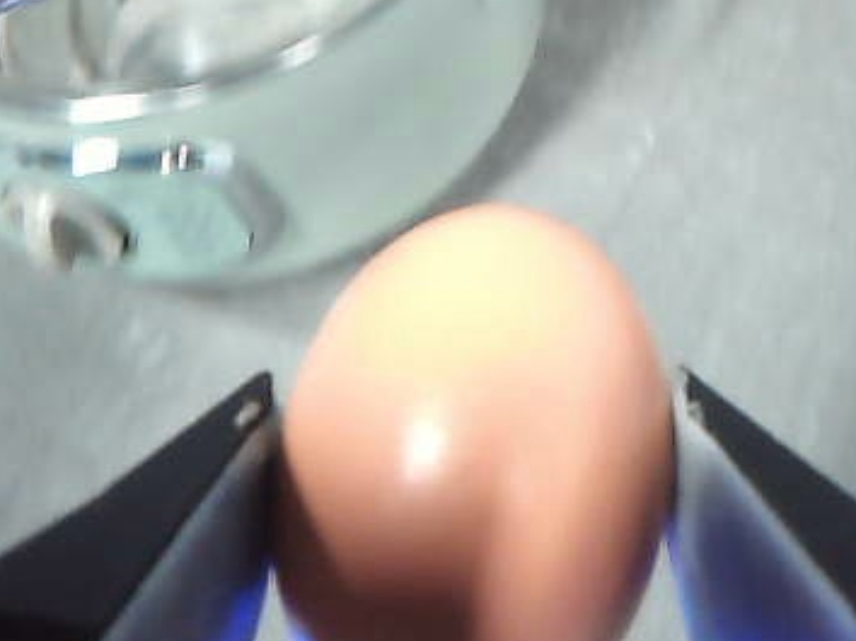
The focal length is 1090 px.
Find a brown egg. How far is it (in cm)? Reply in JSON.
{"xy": [477, 436], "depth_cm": 9.9}
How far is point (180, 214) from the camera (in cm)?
34.4
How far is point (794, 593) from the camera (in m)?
0.089
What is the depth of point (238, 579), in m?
0.107
